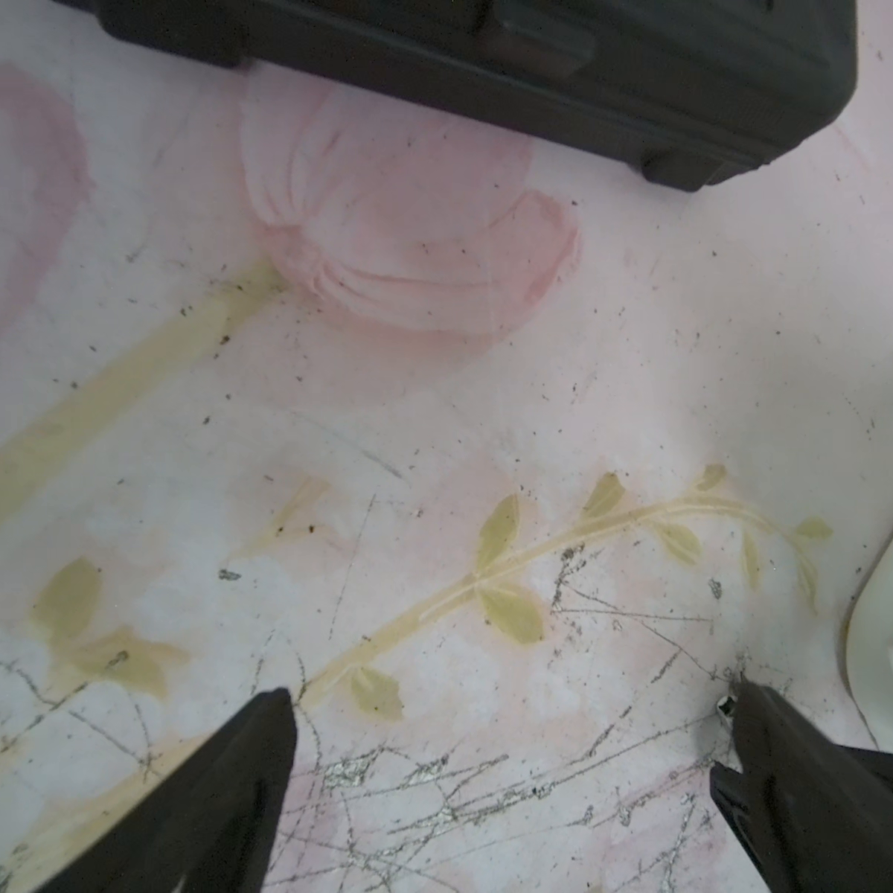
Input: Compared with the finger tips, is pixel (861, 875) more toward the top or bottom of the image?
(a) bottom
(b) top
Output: a
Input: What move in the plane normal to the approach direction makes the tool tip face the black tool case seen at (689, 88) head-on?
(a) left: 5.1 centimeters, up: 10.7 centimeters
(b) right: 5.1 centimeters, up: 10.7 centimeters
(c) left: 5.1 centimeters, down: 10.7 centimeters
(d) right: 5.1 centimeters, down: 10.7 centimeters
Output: b
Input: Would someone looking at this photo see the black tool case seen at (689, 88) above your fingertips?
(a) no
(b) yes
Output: b
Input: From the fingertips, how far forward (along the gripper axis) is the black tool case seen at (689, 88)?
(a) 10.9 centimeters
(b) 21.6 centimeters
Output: a
